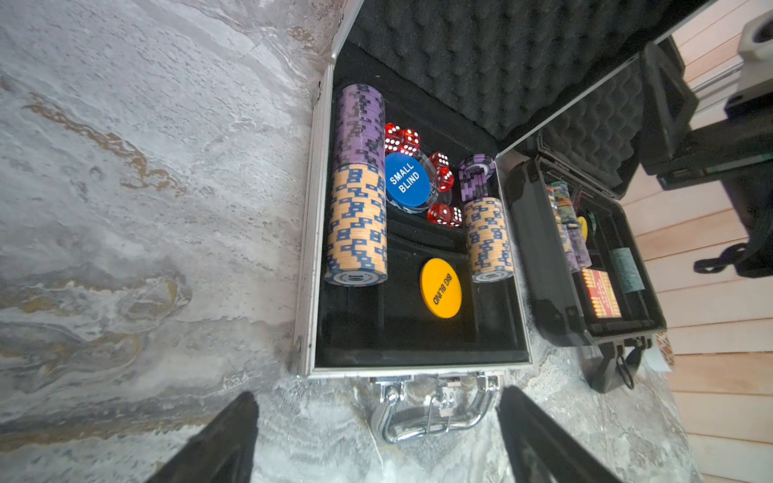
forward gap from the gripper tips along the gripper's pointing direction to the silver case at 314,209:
10.0 cm
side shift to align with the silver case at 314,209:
left 4.1 cm
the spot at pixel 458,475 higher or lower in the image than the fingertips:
lower
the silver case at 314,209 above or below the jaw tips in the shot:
above
